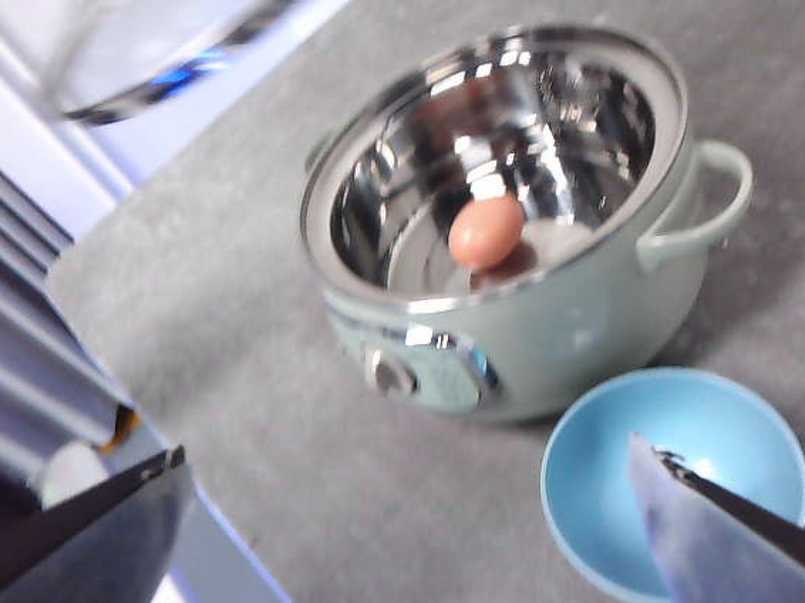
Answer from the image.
tool tip to the brown egg along axis - 300 mm.
the brown egg lateral side - Right.
